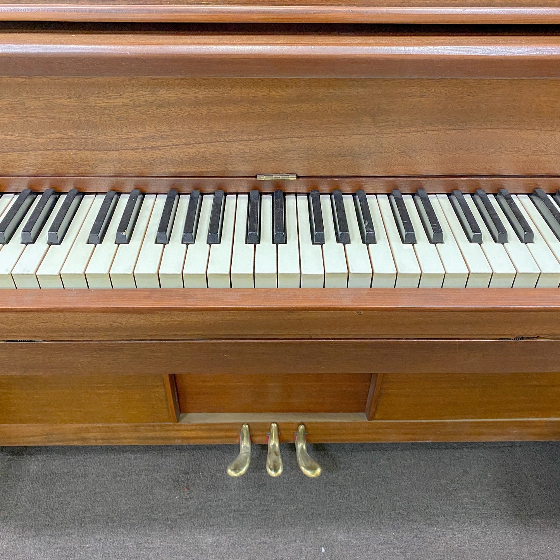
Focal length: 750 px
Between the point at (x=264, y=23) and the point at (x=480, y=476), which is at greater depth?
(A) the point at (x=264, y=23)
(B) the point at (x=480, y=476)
B
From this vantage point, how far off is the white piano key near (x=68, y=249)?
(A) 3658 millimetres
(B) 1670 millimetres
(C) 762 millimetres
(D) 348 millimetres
C
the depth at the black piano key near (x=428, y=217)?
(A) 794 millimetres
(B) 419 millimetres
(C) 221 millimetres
A
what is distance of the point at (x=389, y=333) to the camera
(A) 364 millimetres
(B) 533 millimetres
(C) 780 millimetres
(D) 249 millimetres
C
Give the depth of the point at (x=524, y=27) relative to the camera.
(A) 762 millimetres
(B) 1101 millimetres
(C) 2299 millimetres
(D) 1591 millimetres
A
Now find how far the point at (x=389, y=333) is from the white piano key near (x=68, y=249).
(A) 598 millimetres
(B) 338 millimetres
B
